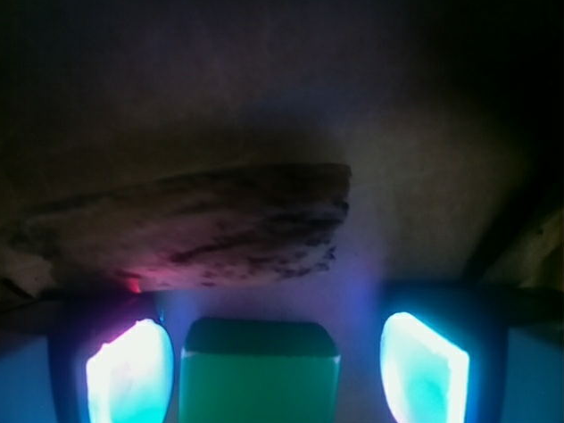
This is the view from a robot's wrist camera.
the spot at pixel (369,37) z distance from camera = 2 inches
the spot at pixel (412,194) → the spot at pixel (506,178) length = 1 inch
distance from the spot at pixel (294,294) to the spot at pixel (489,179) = 2 inches
